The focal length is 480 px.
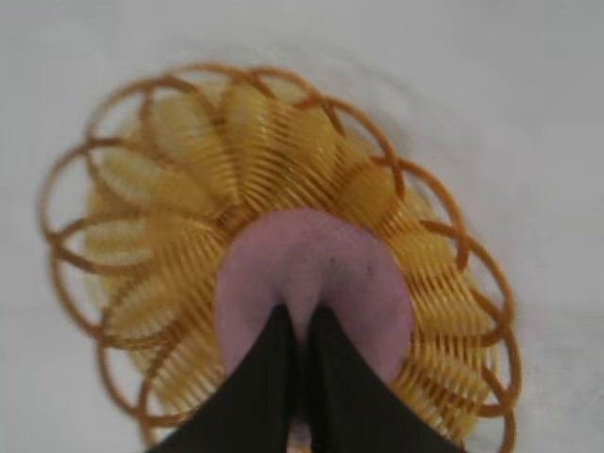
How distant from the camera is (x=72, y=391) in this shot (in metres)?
0.203

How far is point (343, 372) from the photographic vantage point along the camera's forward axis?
0.089 m

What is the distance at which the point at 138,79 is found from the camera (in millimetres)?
193

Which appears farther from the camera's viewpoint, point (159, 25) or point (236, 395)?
point (159, 25)

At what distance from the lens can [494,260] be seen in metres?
0.178

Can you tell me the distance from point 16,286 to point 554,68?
0.225 metres

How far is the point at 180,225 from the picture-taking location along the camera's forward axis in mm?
181

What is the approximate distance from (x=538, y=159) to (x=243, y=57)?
0.115 meters

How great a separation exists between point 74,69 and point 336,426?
0.601 ft

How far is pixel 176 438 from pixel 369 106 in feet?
0.459

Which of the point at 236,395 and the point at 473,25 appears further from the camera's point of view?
the point at 473,25

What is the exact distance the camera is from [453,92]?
0.176 m

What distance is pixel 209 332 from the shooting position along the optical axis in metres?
0.182

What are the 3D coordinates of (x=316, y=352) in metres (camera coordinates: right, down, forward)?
(0.002, 0.027, 0.097)

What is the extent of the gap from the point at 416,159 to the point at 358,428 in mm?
124

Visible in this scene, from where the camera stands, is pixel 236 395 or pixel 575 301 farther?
pixel 575 301

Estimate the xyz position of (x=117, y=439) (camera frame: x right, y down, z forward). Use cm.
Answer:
(-7.7, 9.2, 20.2)

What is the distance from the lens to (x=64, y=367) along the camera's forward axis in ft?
0.664

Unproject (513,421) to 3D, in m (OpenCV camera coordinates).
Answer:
(0.076, 0.075, 0.178)

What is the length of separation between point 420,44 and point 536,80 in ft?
0.139

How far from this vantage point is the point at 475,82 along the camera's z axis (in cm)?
17.5
